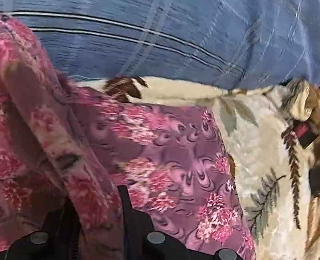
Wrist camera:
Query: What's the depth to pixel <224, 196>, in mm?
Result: 258 mm
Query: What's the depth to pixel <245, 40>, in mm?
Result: 295 mm
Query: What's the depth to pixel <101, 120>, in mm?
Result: 220 mm
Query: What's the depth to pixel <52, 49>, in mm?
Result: 190 mm
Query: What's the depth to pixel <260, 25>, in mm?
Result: 291 mm
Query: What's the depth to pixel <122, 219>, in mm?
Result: 89 mm
